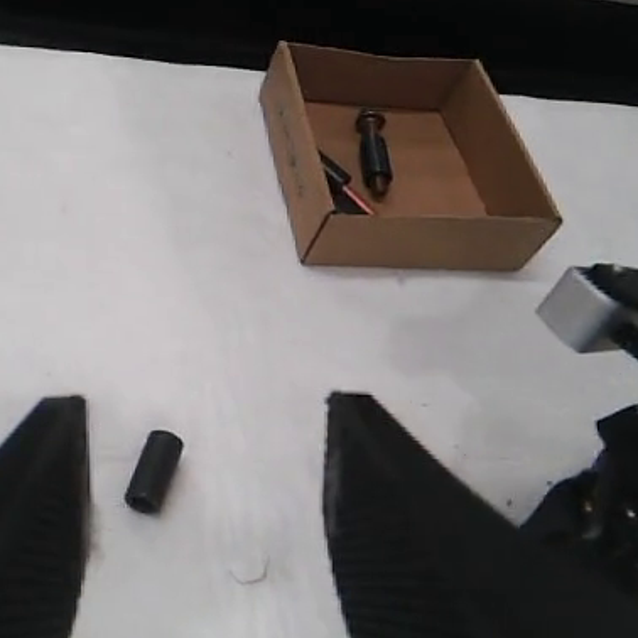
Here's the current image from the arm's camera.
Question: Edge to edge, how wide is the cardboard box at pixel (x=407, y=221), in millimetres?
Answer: 162 millimetres

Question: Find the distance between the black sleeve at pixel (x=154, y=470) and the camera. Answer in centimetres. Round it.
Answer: The camera is 38 centimetres from the black sleeve at pixel (x=154, y=470).

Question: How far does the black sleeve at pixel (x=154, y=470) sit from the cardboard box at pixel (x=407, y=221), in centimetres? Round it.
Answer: Around 20 centimetres.

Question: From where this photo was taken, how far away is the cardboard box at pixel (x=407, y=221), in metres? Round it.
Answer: The depth is 0.47 metres.

